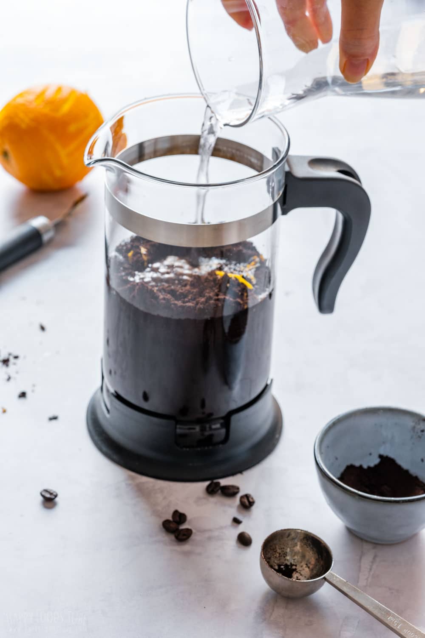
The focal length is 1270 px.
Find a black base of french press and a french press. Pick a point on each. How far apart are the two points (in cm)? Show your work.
Black base of french press: at (183, 438), depth ≈ 75.6 cm
French press: at (203, 283), depth ≈ 71.8 cm
Gap across the image ≈ 9.2 cm
Depth gap = 75.6 - 71.8 = 3.8 cm
Total distance = √(gap across the image² + depth gap²) = √(9.2² + 3.8²) = 10.0 cm
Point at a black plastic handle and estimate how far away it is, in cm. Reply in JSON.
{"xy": [348, 216], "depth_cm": 73.0}
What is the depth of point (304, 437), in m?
0.792
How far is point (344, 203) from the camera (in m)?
0.721
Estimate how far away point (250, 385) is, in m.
0.756
